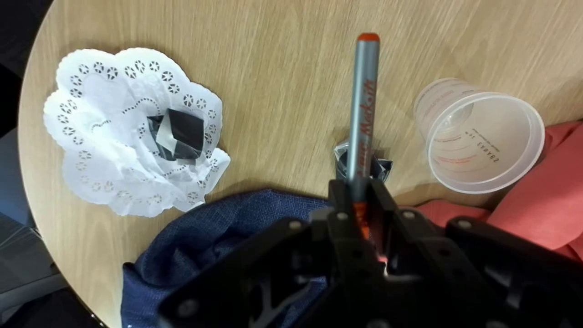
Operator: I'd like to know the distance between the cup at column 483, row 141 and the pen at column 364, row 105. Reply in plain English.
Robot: Estimated: 25.0 cm.
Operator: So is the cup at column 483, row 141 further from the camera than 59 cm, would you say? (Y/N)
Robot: N
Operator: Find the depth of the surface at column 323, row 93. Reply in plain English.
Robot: I'd estimate 37.6 cm.
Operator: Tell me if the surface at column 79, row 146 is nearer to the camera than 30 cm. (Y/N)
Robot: N
